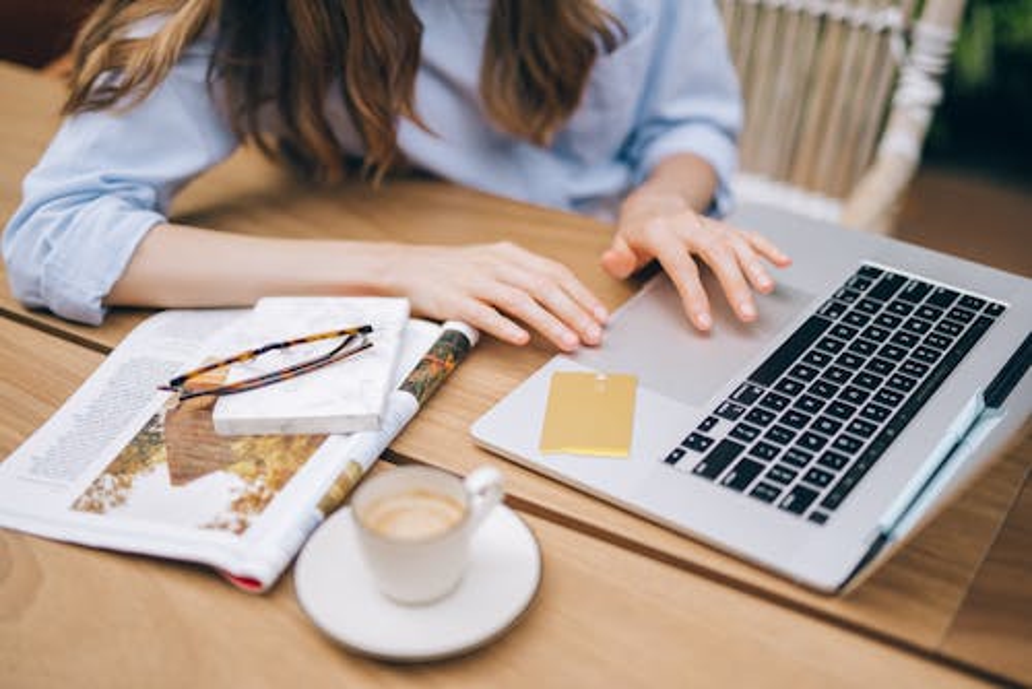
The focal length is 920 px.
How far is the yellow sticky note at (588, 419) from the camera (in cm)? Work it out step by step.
Opposite edges: (544, 414), (634, 414)
True size ~ 7.0 cm
Size in the image = 634 - 544 = 90 px
Depth = focal length * true size / size in the image = 920 * 7.0 / 90 = 71.6 cm
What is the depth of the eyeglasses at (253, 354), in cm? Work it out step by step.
Opposite edges: (162, 390), (373, 328)
True size ~ 17.6 cm
Size in the image = sqrt((373 - 162)**2 + (390 - 328)**2) = 220 px
Depth = focal length * true size / size in the image = 920 * 17.6 / 220 = 73.6 cm
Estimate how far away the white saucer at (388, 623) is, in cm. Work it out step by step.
Opposite edges: (294, 586), (540, 581)
True size ~ 15.0 cm
Size in the image = sqrt((540 - 294)**2 + (586 - 581)**2) = 246 px
Depth = focal length * true size / size in the image = 920 * 15.0 / 246 = 56.1 cm
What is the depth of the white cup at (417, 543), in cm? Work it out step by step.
Opposite edges: (349, 504), (498, 504)
True size ~ 8.9 cm
Size in the image = 498 - 349 = 149 px
Depth = focal length * true size / size in the image = 920 * 8.9 / 149 = 55.0 cm
